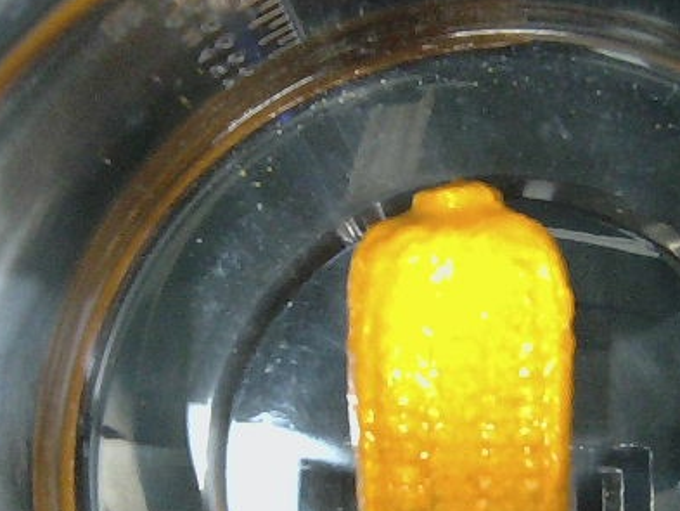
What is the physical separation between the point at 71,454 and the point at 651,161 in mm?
144

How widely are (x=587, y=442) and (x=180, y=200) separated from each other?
0.358 ft

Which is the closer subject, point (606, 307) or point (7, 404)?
point (7, 404)

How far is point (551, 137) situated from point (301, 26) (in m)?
0.062

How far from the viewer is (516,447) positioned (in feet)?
0.454

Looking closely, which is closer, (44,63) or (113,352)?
(44,63)

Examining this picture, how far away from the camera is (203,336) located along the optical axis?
0.608 ft

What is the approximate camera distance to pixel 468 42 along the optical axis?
0.175 m

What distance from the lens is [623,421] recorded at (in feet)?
0.599

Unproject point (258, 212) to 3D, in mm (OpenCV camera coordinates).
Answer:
(-19, -10, 186)

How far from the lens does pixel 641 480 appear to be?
0.182m

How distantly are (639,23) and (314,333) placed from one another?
0.317ft

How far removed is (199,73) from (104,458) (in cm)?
8.6

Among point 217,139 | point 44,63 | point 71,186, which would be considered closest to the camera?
point 44,63

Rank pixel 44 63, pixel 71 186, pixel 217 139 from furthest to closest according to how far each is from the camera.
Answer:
pixel 217 139 > pixel 71 186 > pixel 44 63

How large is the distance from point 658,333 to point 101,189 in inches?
4.99

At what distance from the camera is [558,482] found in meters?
0.140

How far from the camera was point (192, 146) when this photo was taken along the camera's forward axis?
174 mm

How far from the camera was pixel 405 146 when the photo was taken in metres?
0.184

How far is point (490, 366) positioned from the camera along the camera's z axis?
13.9 centimetres

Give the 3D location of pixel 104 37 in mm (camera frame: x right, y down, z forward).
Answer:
(-39, -36, 137)

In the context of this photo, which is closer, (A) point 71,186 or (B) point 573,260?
(A) point 71,186

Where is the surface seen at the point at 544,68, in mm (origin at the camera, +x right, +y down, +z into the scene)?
(45, -42, 178)
